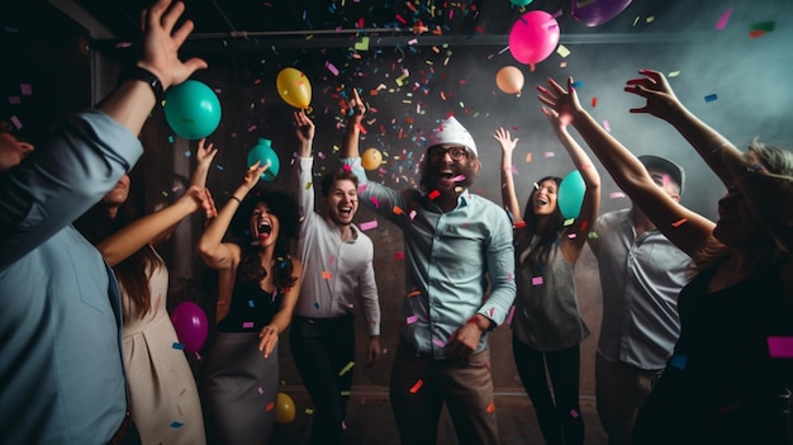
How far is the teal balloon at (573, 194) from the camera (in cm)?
225.8
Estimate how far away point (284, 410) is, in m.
3.035
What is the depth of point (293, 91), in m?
2.320
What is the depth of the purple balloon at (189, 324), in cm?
219.3
